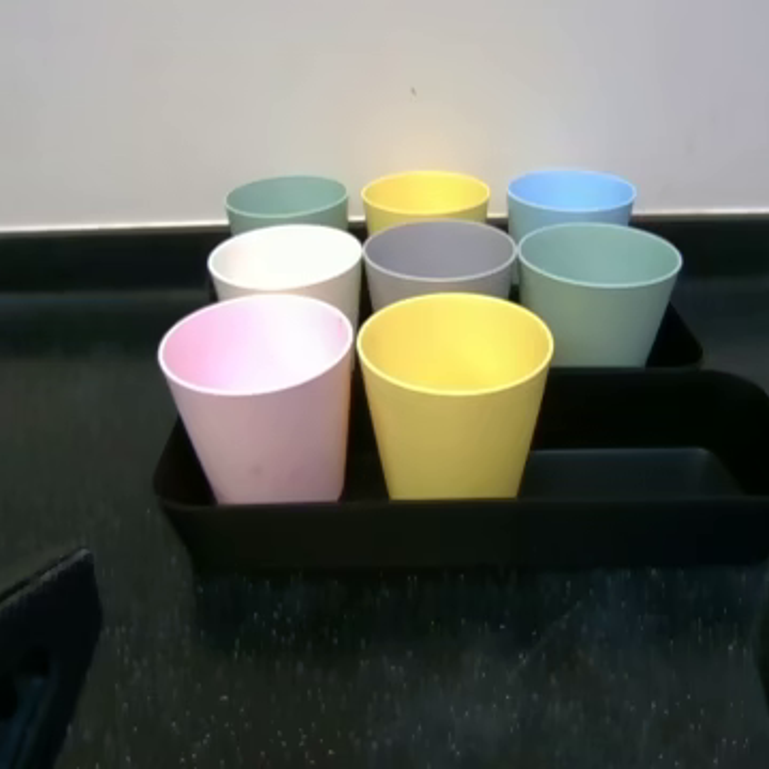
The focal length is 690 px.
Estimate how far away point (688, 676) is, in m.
0.260
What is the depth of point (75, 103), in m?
0.526
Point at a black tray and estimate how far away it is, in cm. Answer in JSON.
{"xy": [673, 473], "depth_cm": 35.1}
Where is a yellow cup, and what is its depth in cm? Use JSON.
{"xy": [456, 349], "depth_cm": 34.0}
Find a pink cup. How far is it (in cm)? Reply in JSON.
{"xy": [246, 430], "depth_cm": 27.6}
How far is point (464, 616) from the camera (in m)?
0.286
